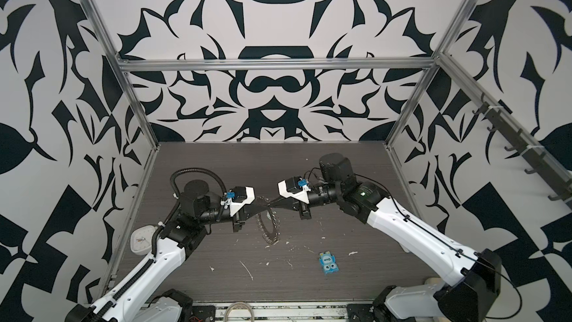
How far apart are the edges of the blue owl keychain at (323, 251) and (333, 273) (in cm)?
7.5
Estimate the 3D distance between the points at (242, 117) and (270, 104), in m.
0.146
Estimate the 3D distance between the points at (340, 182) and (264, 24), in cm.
62.2
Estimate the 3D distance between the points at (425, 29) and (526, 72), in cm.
34.8
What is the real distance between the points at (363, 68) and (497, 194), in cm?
60.8
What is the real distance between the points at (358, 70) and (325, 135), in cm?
34.9
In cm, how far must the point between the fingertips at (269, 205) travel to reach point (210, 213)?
15.5
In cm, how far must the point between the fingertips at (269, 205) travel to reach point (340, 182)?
19.6
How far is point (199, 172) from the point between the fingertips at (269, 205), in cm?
22.5
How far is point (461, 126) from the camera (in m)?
0.839
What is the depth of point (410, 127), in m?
1.134
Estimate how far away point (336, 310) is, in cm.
77.7
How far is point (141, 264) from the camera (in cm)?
49.3
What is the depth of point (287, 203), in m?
0.620
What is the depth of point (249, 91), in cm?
106.5
